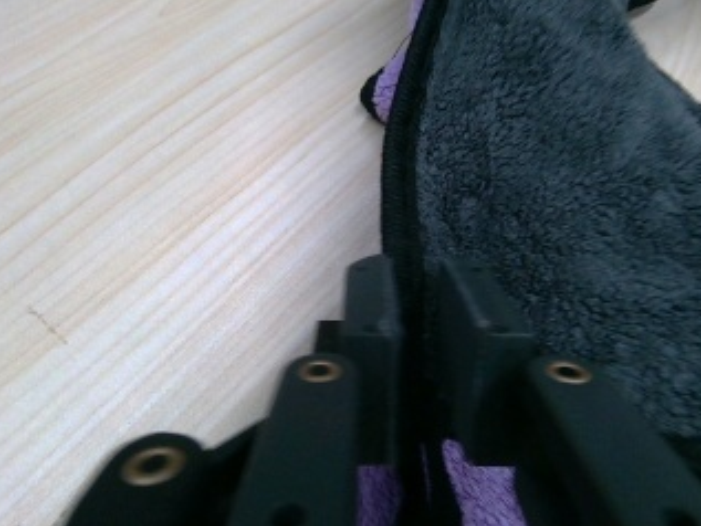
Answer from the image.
**Question:** How far is the cloth at pixel 611,197 from me, looking through this camera? A rough figure will do. Tell me briefly.
**Answer:** Looks like 0.14 m.

**Question:** From the camera's point of view, is point 346,111 more than 0.11 m away? True or false?
**Answer:** True.

**Question:** The black hem at pixel 405,164 or point 124,113: which one is farther away from the camera? Answer in a sentence.
**Answer:** It would be point 124,113.

**Question:** Tell me how far into the scene point 255,268 sits, measured from the camera. A rough figure will do. Tell me briefly.
**Answer:** 0.16 m.

**Question:** How far into the scene is point 264,235, counting from the camera? A rough figure will do. Answer in a sentence.
**Answer:** It's 0.16 m away.

**Question:** Does point 195,268 lie farther from the camera than point 204,104? True or false?
**Answer:** False.

